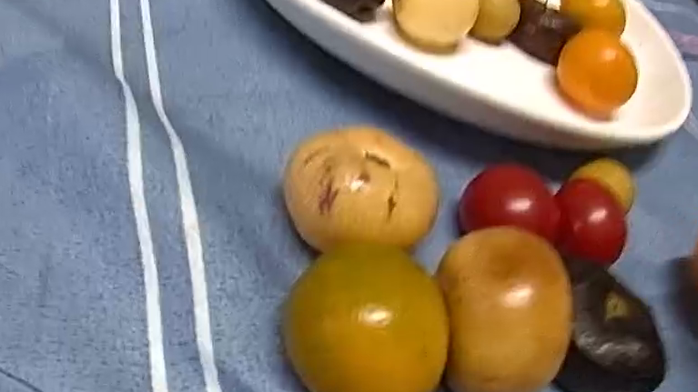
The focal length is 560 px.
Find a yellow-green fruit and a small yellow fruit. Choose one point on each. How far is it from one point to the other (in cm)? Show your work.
Yellow-green fruit: at (366, 331), depth ≈ 11.4 cm
Small yellow fruit: at (607, 181), depth ≈ 17.6 cm
Difference across the image ≈ 11.1 cm
Depth difference = 17.6 - 11.4 = 6.2 cm
Distance = √(difference across the image² + depth difference²) = √(11.1² + 6.2²) = 12.7 cm
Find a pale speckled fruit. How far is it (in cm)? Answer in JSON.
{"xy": [356, 186], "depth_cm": 13.6}
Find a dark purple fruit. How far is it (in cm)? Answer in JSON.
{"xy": [607, 336], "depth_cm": 13.5}
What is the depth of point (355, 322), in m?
0.114
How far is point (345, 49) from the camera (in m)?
0.182
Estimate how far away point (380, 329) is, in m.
0.114
